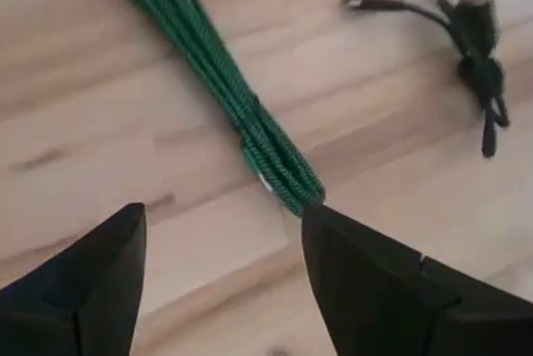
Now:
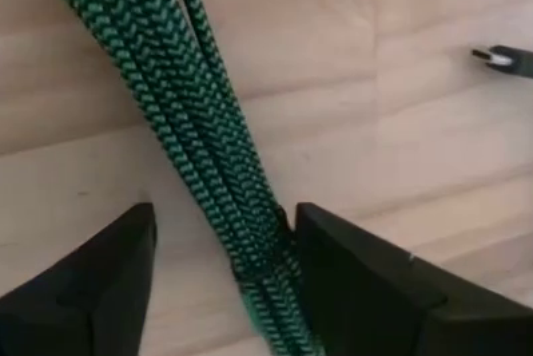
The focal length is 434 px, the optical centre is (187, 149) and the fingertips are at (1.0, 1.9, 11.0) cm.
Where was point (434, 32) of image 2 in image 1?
out of view
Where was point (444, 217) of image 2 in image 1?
[342, 104]
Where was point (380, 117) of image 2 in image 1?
[296, 44]
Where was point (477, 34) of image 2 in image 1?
out of view
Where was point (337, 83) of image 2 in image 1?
[269, 28]
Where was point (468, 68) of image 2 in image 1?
[341, 11]
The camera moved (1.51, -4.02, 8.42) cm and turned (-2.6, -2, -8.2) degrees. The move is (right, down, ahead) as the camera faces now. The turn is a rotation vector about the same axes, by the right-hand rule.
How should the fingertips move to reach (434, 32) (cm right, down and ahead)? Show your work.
Match in image 1: out of view, so can't triangulate
Depth by eye ≈ 10.4 cm
Right of the camera = (x - centre x) · depth / focal length = (434 - 187) · 10.4 / 434 = 5.9 cm
Down from the camera = (y - centre y) · depth / focal length = (32 - 149) · 10.4 / 434 = -2.8 cm
From the fingertips = (right, down, depth) - fingertips = (5.9, -2.8, 10.4) - (1.0, 1.9, 11.0) = (4.9, -4.7, -0.6) cm
Is that point where the fingertips would close? no
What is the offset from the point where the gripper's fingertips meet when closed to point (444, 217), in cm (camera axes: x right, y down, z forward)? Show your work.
Match in image 1: (342, 104)
Lens distortion: small
With the camera's turn undone = (342, 104) rotated by (2.6, 2, 8.2) degrees = (366, 107)
Disparity in y = 107 - 217 = -110 px
Pixels from centre = 107 - 149 = -42 px
Depth = (focal length · move down - pixels from centre · move ahead) / disparity = (434 · (-4.02) - (-42) · 8.42) / (-110) = (-1744.68 - (-353.64)) / (-110) = -1391.04 / (-110) = 12.6 cm
Right of the camera = (x - centre x) · depth / focal length = (444 - 187) · 12.6 / 434 = 7.5 cm
Down from the camera = (y - centre y) · depth / focal length = (217 - 149) · 12.6 / 434 = 2.0 cm
From the fingertips = (right, down, depth) - fingertips = (7.5, 2.0, 12.6) - (1.0, 1.9, 11.0) = (6.5, 0.1, 1.6) cm
Is that point where the fingertips would close? no
